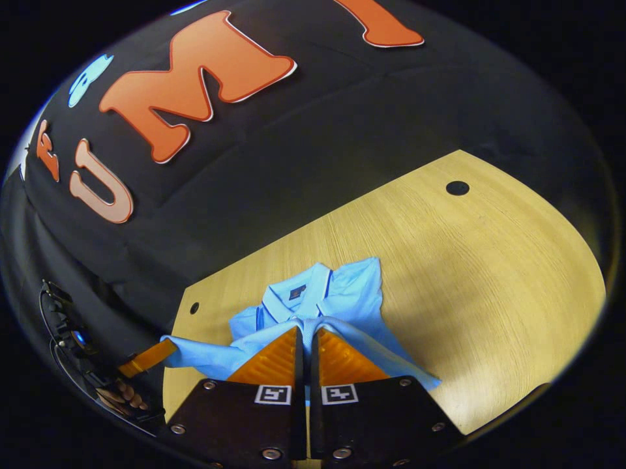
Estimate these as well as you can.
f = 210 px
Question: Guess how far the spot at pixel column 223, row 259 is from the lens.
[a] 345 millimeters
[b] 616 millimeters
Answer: [b] 616 millimeters

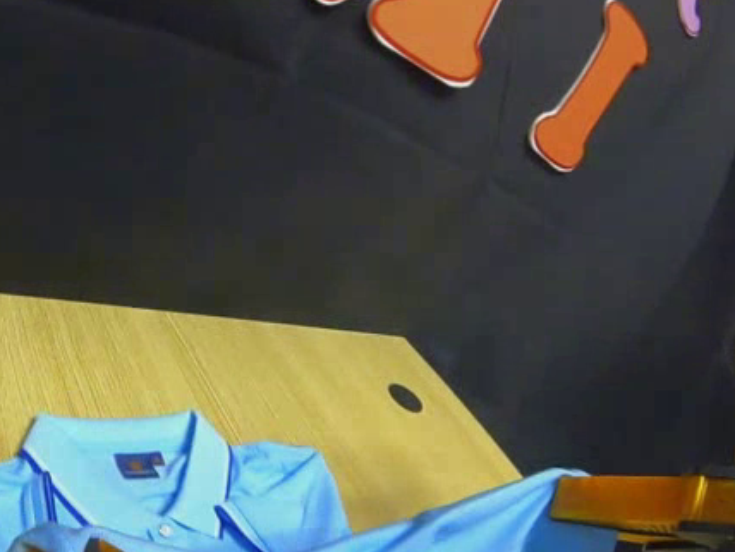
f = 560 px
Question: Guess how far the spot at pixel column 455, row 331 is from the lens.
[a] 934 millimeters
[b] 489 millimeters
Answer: [a] 934 millimeters

